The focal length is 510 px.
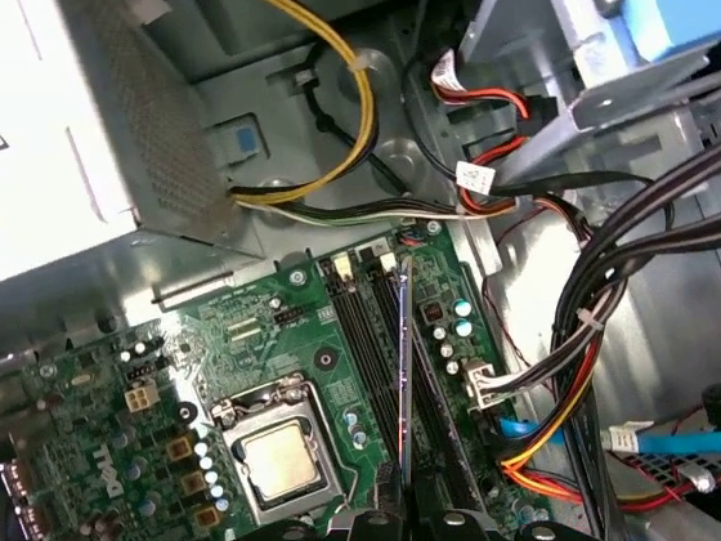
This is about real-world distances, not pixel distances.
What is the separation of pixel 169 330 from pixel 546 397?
0.653ft

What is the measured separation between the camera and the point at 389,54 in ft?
0.883

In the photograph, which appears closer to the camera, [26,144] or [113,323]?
[26,144]

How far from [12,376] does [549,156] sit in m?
0.264

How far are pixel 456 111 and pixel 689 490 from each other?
20.1cm

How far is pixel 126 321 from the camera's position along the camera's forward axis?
26.3 centimetres

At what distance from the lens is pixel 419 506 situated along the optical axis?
0.113 metres

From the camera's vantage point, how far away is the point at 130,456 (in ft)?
0.835

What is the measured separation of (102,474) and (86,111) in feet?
0.677

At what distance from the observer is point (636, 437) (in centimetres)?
22.0

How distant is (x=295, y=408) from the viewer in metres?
0.251

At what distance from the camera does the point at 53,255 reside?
4.55 inches

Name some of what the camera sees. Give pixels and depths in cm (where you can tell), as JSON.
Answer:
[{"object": "ram", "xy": [403, 369]}, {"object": "processor socket", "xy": [281, 463], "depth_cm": 24.8}]

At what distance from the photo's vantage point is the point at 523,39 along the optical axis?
0.199 m

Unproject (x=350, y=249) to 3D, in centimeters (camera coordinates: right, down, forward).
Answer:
(-0.5, -1.1, 25.7)

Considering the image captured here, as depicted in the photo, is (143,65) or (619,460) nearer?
(143,65)

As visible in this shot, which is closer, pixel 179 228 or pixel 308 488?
pixel 179 228

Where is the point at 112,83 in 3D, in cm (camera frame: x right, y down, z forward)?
(-6.4, -4.8, 13.4)
